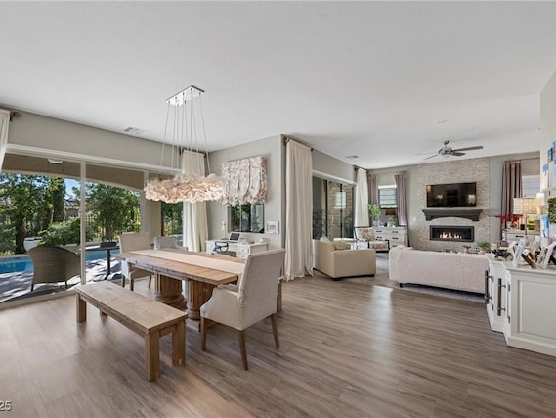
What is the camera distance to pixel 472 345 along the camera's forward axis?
2.61 metres

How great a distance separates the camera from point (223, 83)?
294 centimetres

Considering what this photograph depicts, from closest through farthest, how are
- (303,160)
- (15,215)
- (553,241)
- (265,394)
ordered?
(265,394) → (553,241) → (15,215) → (303,160)

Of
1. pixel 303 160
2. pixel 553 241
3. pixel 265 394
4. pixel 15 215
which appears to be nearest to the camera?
pixel 265 394

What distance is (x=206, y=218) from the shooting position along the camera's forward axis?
19.9 feet

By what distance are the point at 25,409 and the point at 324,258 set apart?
14.9 ft

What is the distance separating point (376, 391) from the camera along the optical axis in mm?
1937

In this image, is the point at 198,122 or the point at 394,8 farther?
the point at 198,122

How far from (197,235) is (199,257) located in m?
2.58

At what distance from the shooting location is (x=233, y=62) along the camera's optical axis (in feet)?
8.27

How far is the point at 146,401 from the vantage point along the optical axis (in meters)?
1.77

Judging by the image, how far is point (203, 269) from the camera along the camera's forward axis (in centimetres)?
271

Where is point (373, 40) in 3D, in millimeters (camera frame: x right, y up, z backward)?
(836, 1478, -2250)

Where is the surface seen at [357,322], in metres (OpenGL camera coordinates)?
(0.96, -1.38, -3.11)

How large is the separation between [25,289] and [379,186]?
9.58 meters

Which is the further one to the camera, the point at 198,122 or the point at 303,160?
the point at 303,160

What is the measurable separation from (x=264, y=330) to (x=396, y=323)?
1.59 m

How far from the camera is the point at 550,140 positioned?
297 cm

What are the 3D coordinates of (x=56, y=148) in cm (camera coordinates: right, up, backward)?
(-350, 96, -384)

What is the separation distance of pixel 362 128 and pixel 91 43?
409 cm

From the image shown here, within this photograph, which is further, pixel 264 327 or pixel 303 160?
pixel 303 160

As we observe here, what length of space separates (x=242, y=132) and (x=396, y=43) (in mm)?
3053

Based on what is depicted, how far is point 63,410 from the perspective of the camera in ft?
5.45
